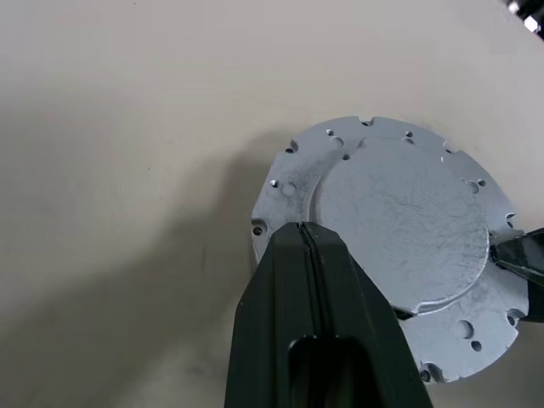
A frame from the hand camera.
distance from camera to the spot near column 399, row 230 in mm? Leave out the unit. 106
Which is closest to the camera between the spot at column 339, row 253 and the spot at column 467, row 303? spot at column 339, row 253
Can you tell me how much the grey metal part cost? No, the photo can't show its price.
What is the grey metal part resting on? It is resting on a plain, light-coloured surface.
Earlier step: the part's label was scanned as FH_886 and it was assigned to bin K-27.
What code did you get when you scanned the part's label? FH_886
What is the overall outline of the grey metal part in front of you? It is roughly round, with small notches around its edge.
